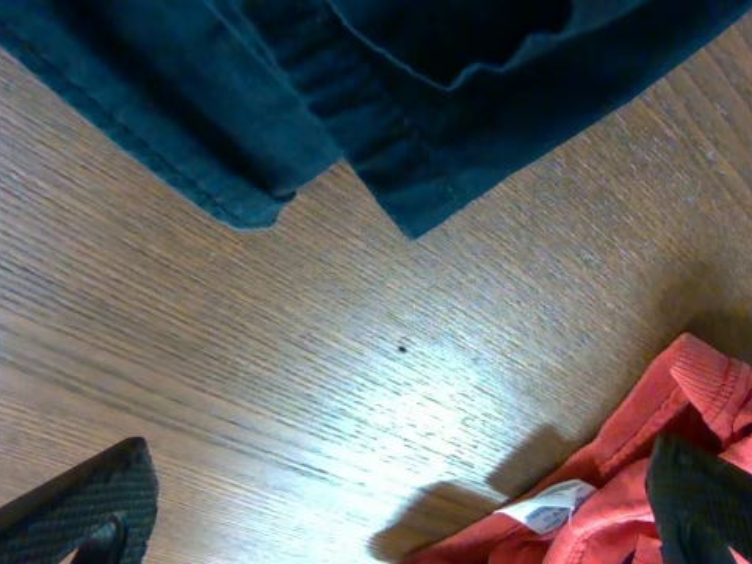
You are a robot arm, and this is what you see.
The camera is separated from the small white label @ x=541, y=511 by 0.20 meters.
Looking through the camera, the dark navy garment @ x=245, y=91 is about 0.09 meters away.
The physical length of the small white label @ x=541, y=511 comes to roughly 0.03 meters.
